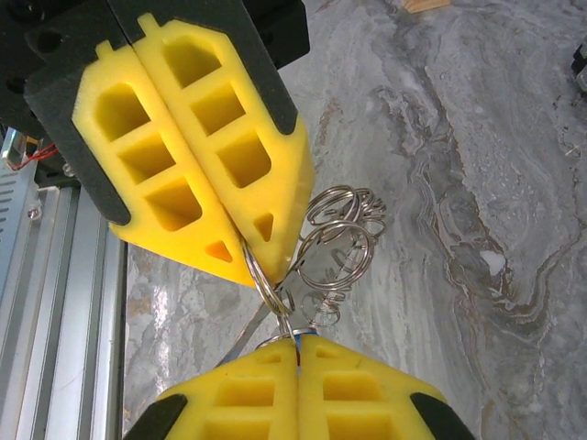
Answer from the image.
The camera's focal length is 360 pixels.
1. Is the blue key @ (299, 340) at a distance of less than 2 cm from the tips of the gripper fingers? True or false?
true
